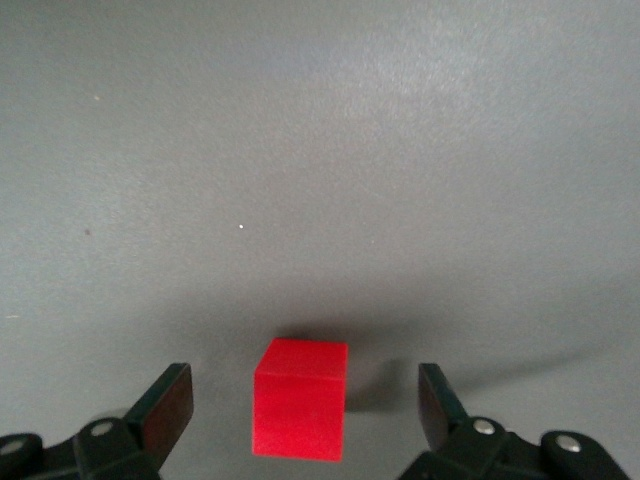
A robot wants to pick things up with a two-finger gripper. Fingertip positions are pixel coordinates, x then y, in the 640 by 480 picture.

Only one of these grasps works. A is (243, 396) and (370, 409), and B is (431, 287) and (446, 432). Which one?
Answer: A

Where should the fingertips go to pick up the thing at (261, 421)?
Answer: [[245, 378], [370, 386]]

